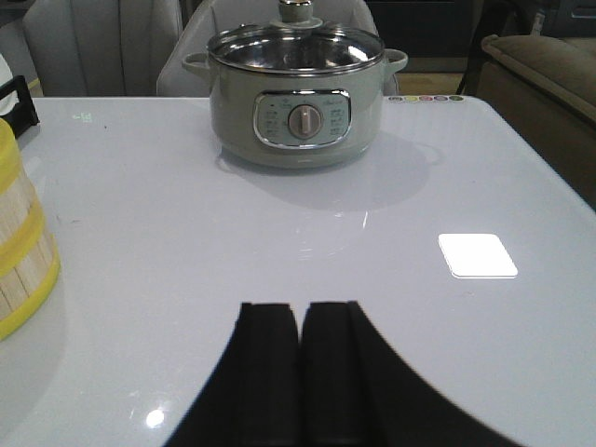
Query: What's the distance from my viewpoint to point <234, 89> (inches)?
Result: Close to 22.3 in.
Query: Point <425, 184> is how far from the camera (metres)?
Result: Around 0.601 m.
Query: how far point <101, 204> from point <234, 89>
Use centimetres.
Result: Roughly 21.4 cm in a straight line.
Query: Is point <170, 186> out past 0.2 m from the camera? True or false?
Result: True
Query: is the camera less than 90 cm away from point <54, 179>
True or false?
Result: True
